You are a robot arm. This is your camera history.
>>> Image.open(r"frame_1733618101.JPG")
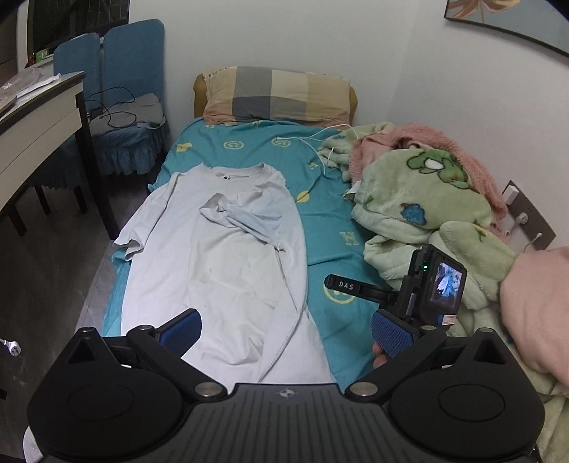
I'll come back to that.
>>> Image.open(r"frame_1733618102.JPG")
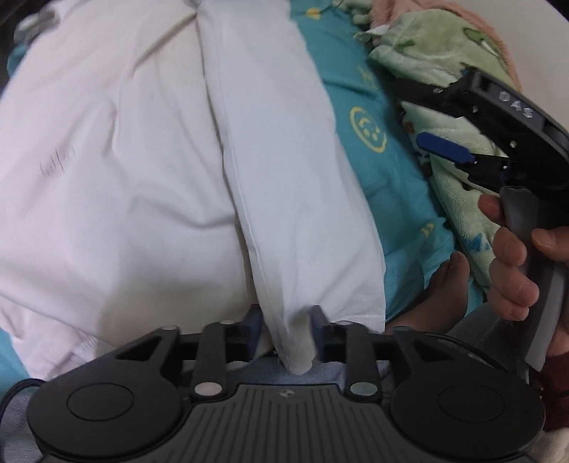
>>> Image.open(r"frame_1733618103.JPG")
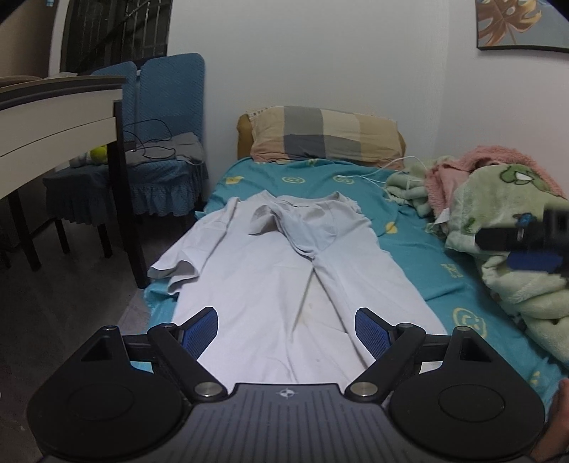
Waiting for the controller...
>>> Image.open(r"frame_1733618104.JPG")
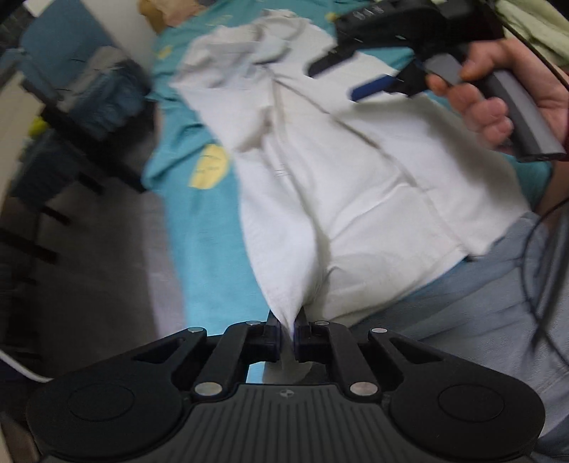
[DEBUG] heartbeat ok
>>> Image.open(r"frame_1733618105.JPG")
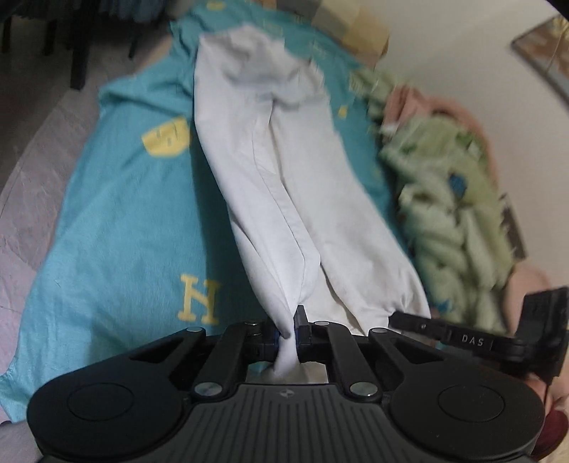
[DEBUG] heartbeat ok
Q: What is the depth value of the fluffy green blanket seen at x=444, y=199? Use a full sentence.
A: The fluffy green blanket seen at x=444, y=199 lies at roughly 52.0 cm from the camera.
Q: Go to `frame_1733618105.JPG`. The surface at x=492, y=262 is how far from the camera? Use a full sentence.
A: The range from the camera to the surface at x=492, y=262 is 45.0 cm.
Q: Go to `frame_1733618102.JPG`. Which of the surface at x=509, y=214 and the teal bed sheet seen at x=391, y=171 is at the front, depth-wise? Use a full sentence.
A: The surface at x=509, y=214 and the teal bed sheet seen at x=391, y=171 differ in depth, and the closer of them is the surface at x=509, y=214.
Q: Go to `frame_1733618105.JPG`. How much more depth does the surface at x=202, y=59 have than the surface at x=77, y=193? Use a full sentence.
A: The distance from the camera to the surface at x=202, y=59 exceeds that to the surface at x=77, y=193 by 12.0 cm.
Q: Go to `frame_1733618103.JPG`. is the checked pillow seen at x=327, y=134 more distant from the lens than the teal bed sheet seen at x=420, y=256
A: yes
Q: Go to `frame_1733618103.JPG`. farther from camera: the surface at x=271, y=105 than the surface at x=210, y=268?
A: yes
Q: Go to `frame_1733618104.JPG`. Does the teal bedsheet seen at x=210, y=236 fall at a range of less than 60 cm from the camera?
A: yes
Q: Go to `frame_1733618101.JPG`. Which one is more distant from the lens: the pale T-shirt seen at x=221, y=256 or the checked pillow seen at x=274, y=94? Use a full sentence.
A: In terms of distance to the camera, between the pale T-shirt seen at x=221, y=256 and the checked pillow seen at x=274, y=94 the larger belongs to the checked pillow.
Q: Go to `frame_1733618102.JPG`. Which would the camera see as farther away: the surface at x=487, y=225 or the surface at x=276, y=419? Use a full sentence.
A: From the camera's viewpoint, the farther of the surface at x=487, y=225 and the surface at x=276, y=419 is the surface at x=487, y=225.
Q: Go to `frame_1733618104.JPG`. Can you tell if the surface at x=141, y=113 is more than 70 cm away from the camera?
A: yes
